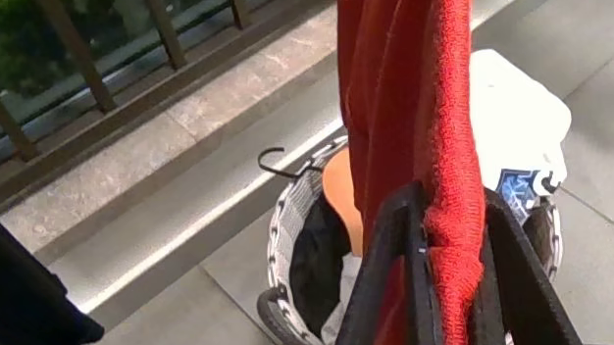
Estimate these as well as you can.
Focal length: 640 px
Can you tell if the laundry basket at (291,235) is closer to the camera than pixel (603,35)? yes
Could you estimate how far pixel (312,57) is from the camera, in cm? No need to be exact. 111 cm
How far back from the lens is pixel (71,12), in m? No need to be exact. 0.96 m
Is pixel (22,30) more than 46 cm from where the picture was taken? yes
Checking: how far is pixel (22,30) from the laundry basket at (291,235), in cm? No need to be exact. 46 cm
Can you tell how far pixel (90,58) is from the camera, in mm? 978 mm
